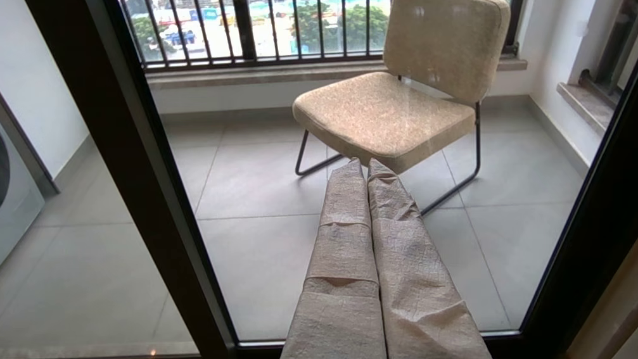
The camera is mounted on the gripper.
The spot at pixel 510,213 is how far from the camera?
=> About 5 ft.
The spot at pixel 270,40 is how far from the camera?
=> About 7 ft.
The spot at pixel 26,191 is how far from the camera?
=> About 6 ft.
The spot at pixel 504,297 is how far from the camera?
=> About 4 ft.
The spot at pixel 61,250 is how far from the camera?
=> About 5 ft.
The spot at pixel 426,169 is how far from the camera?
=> About 6 ft.
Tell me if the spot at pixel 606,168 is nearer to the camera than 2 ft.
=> Nope.
